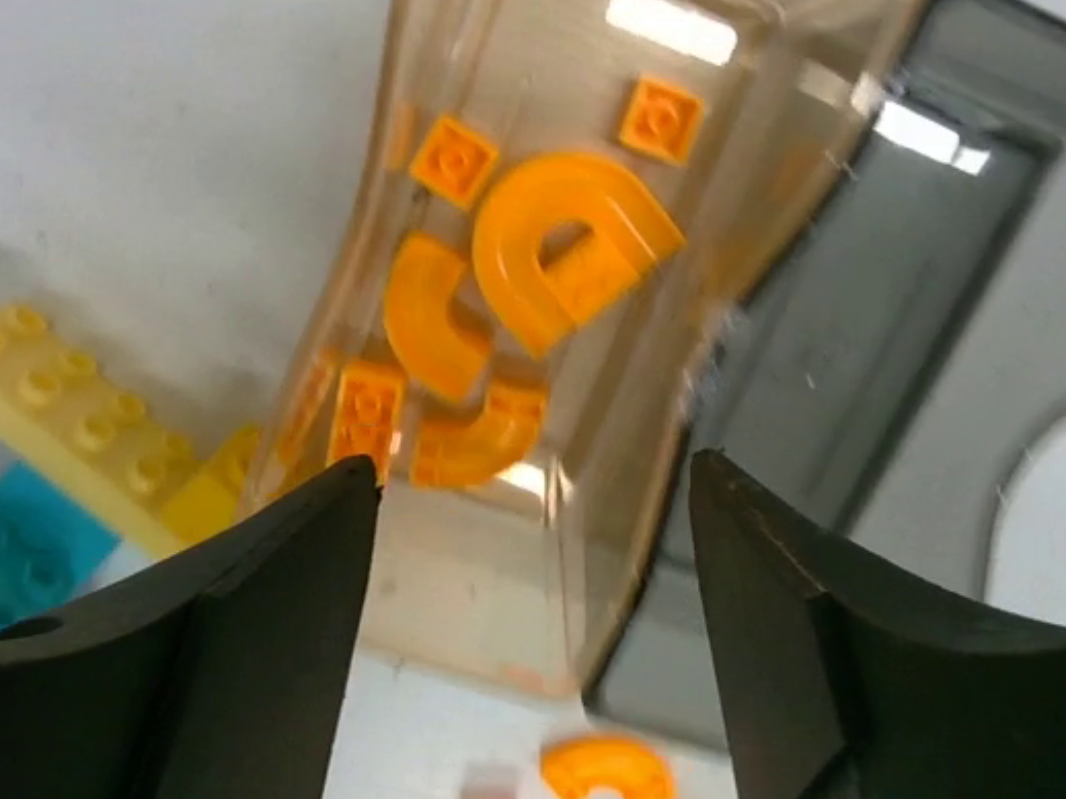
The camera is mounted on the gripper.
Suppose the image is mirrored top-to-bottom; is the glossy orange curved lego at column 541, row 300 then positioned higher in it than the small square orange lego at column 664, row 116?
yes
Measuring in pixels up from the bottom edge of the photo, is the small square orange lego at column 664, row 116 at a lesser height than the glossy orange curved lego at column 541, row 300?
no
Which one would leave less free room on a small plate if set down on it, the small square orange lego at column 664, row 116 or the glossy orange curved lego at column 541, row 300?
the glossy orange curved lego
